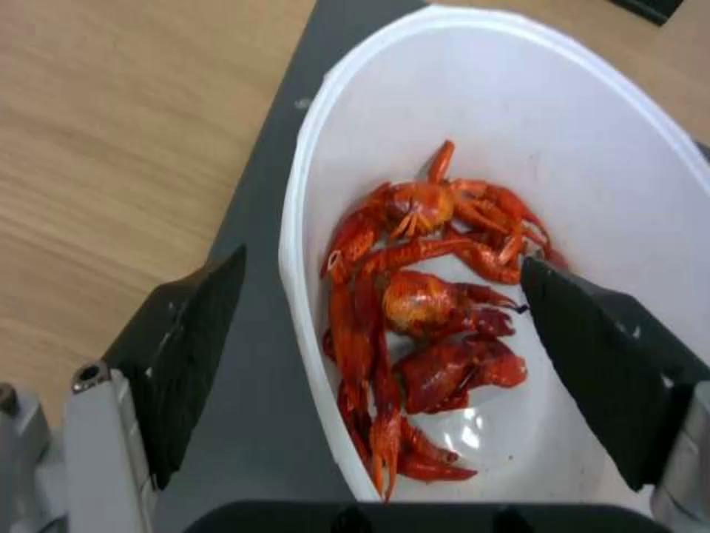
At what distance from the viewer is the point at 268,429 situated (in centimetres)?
20.2

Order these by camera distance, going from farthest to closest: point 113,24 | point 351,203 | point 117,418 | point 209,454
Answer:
point 113,24 → point 351,203 → point 209,454 → point 117,418

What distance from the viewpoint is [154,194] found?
0.778ft

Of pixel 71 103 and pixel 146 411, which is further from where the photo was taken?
pixel 71 103

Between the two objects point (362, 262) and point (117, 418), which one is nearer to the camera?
point (117, 418)

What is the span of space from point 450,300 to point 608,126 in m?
0.124

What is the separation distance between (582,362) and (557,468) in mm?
148

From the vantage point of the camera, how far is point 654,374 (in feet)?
0.243

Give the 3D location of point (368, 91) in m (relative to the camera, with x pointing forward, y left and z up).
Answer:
(0.193, -0.009, 0.071)

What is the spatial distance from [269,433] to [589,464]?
18.6 centimetres

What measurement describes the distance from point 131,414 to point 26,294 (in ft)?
0.619

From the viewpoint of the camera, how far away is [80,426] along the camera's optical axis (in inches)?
2.58

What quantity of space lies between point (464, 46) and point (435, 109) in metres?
0.032

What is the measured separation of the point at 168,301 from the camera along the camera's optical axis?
3.57 inches

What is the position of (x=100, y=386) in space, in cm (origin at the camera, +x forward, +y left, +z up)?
(7.1, 5.0, -1.8)

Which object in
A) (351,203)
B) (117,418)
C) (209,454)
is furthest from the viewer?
(351,203)

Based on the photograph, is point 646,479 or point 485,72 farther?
point 485,72

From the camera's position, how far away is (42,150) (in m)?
0.232

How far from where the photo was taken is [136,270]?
218mm

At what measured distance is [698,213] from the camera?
194mm

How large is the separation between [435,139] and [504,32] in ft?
0.200

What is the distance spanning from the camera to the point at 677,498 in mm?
71

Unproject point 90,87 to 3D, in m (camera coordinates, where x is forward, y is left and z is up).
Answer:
(0.256, 0.188, 0.096)
